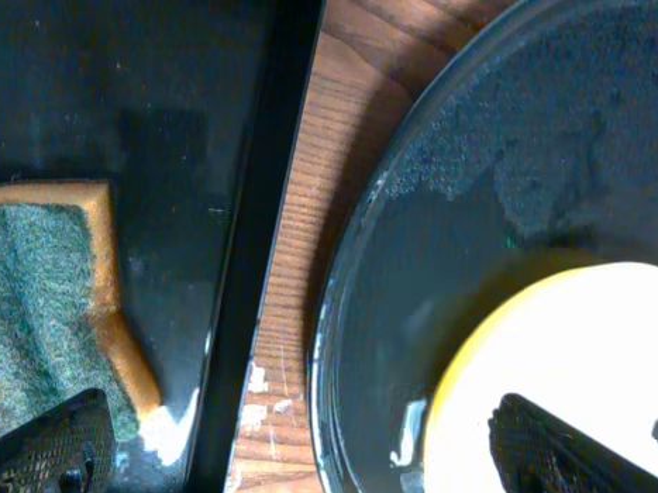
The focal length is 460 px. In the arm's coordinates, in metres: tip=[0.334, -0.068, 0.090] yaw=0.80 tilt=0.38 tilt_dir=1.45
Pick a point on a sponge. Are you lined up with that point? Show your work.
Sponge: at (11, 244)
Where the gripper would land: (226, 284)
Error right in the image ≈ -0.070 m
Error up in the image ≈ 0.024 m
Image right, in the arm's axes = (cos(yaw), sin(yaw)) = (cos(0.80), sin(0.80)) = (0.697, 0.717)
Image up, in the arm's axes = (-sin(yaw), cos(yaw)) = (-0.717, 0.697)
Move = error right × image right + error up × image up = -0.070 × (0.697, 0.717) + 0.024 × (-0.717, 0.697) = (-0.066, -0.033) m
Target = tip + move = (0.334, -0.068) + (-0.066, -0.033) = (0.268, -0.101) m
Length of the move = √((-0.066)² + (-0.033)²) = 0.074 m
Lined up (within 0.02 m)? 0.074 ≥ 0.02, so no
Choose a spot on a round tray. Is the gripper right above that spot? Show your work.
Round tray: at (569, 147)
Where the gripper would land: (226, 284)
Error right in the image ≈ 0.159 m
Error up in the image ≈ 0.057 m
Image right, in the arm's axes = (cos(yaw), sin(yaw)) = (cos(0.80), sin(0.80)) = (0.697, 0.717)
Image up, in the arm's axes = (-sin(yaw), cos(yaw)) = (-0.717, 0.697)
Move = error right × image right + error up × image up = 0.159 × (0.697, 0.717) + 0.057 × (-0.717, 0.697) = (0.070, 0.154) m
Target = tip + move = (0.334, -0.068) + (0.070, 0.154) = (0.404, 0.086) m
Length of the move = √(0.070² + 0.154²) = 0.169 m
Lined up (within 0.02 m)? 0.169 ≥ 0.02, so no
